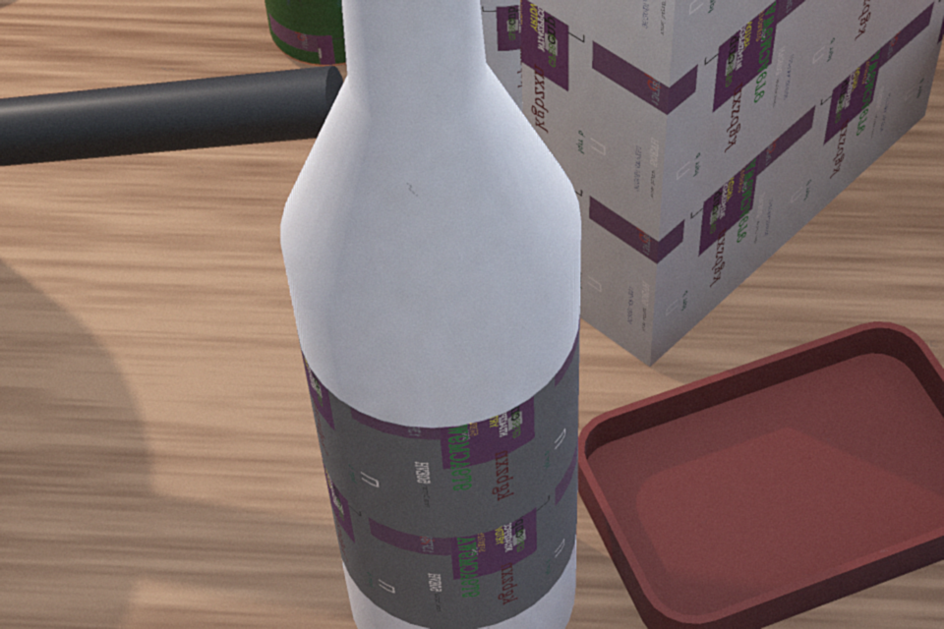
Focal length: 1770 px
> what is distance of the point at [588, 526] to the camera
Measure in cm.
60.5 centimeters
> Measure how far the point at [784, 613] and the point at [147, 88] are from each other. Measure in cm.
26.5 centimeters
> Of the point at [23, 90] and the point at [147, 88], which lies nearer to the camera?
the point at [147, 88]
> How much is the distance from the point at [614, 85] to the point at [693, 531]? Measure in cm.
15.5 centimeters
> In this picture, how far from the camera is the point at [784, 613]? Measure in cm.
57.7 centimeters
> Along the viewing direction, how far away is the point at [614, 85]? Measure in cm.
55.2 centimeters
